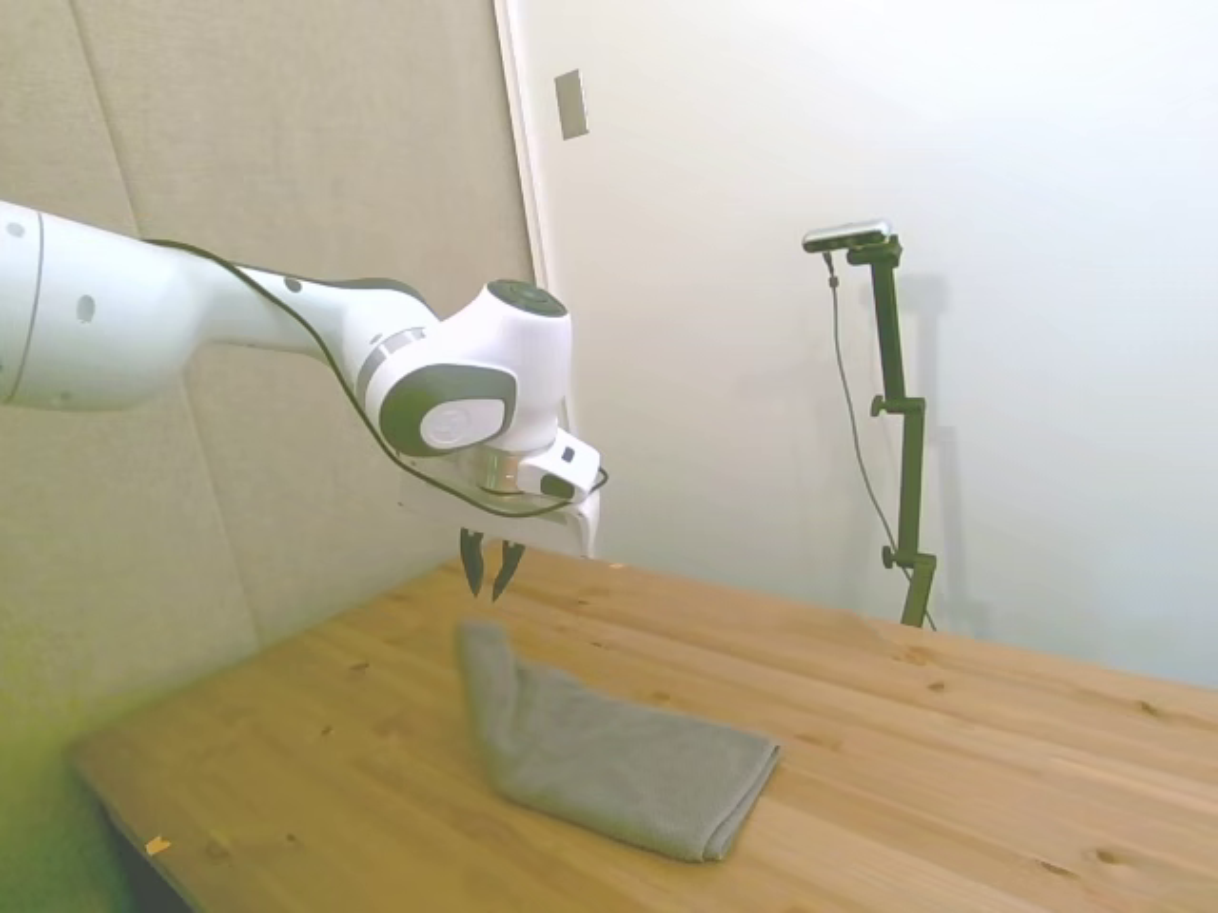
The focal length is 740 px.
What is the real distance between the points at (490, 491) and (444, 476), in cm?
5.1
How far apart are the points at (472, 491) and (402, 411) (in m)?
0.176
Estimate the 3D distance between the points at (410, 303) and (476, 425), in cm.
12.8
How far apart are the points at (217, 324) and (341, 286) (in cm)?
11.5
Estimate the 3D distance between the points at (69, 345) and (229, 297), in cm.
15.1
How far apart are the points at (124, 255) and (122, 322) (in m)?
0.042
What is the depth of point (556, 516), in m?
0.711
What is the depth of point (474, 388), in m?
0.567
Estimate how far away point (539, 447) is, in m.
0.660
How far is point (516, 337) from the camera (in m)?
0.585
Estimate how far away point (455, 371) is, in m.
0.561
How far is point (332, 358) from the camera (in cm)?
62.2
